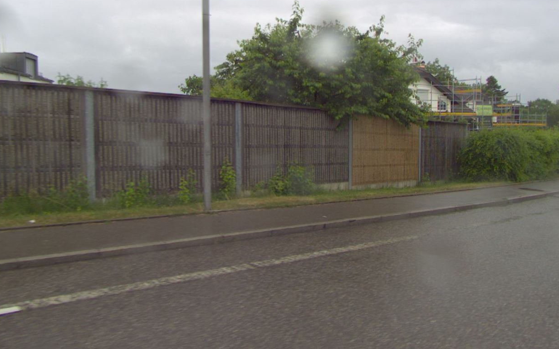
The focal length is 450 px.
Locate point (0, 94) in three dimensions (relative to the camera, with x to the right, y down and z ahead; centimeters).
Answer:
(-509, -140, 755)

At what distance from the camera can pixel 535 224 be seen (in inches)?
387

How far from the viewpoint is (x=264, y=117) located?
38.2ft

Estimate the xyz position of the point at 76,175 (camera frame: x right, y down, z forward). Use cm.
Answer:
(-399, 2, 841)

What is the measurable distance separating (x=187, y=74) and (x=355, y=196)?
84.4 feet

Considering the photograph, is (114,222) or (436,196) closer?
(114,222)

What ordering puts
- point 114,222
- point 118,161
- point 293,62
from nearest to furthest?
1. point 114,222
2. point 118,161
3. point 293,62

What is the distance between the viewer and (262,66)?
1266 cm

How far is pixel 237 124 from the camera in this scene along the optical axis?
10923mm

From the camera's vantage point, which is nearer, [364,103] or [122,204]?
[122,204]

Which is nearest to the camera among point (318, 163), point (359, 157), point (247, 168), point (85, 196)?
point (85, 196)

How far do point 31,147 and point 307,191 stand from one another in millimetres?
6998

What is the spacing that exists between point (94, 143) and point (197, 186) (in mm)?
2629

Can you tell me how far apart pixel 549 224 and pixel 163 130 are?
8215 mm

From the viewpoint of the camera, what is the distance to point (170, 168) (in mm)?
9833

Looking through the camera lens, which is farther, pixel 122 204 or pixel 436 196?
pixel 436 196

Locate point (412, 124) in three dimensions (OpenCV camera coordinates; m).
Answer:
(5.12, -1.90, 18.15)

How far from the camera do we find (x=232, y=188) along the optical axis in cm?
1088

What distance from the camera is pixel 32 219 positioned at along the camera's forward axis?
684 centimetres

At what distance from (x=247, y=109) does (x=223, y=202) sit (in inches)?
110

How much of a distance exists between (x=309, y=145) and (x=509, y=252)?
692 cm

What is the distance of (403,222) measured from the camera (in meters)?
9.34

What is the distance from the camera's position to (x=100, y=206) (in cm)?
828
